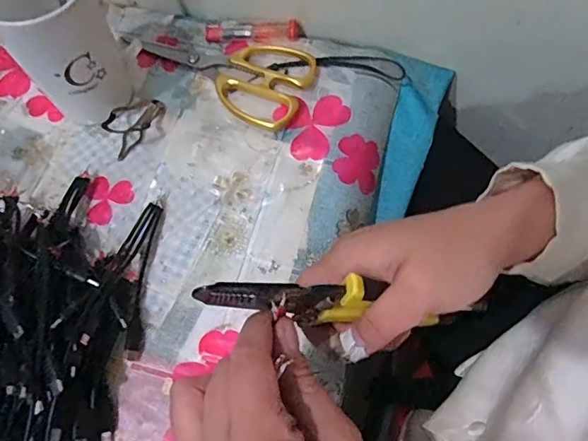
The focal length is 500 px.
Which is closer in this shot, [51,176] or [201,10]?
[51,176]

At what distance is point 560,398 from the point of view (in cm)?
23.9

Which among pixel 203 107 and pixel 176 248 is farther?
pixel 203 107

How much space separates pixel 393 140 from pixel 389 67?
0.07m

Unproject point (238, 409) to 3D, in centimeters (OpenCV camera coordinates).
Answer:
(-2.3, 7.8, 20.4)

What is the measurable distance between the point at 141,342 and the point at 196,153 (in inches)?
6.16

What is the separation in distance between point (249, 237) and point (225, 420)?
7.36 inches

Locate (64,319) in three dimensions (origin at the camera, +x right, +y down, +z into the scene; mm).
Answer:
(-146, 63, 314)

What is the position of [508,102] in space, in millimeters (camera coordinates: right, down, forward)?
(210, -116, 485)

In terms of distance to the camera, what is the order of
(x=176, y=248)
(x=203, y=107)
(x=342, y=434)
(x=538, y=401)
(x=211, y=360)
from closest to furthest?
1. (x=342, y=434)
2. (x=538, y=401)
3. (x=211, y=360)
4. (x=176, y=248)
5. (x=203, y=107)

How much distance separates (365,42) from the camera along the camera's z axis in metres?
0.46

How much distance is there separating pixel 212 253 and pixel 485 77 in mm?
303

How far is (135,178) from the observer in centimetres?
40.3

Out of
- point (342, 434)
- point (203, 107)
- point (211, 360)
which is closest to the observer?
point (342, 434)

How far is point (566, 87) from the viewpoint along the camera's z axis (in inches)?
17.86

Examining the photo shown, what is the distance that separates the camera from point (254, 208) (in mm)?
390

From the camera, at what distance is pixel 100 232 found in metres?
0.38

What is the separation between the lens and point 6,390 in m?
0.28

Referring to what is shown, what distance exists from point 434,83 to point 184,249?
10.67 inches

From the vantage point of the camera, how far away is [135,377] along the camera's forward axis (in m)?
0.34

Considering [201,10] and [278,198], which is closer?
[278,198]

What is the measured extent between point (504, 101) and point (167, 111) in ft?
1.06

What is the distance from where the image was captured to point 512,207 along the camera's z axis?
0.878 ft
